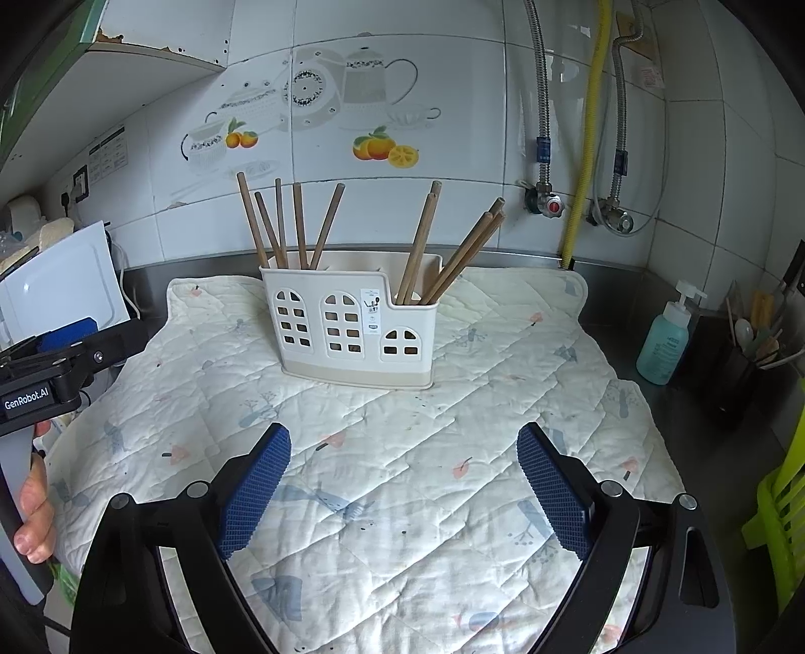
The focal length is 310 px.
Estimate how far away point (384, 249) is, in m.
0.469
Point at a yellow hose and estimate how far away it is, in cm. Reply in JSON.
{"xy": [588, 126], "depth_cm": 30.6}
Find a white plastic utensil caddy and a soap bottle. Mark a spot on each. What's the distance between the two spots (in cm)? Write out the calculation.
White plastic utensil caddy: at (339, 330), depth ≈ 32.7 cm
Soap bottle: at (666, 341), depth ≈ 32.6 cm
Difference across the image ≈ 45.0 cm
Depth difference = 32.7 − 32.6 = 0.1 cm
Straight-line distance = √(difference across the image² + depth difference²) = √(45.0² + 0.1²) = 45.0 cm
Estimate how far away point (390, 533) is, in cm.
20.9
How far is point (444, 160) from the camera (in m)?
0.407
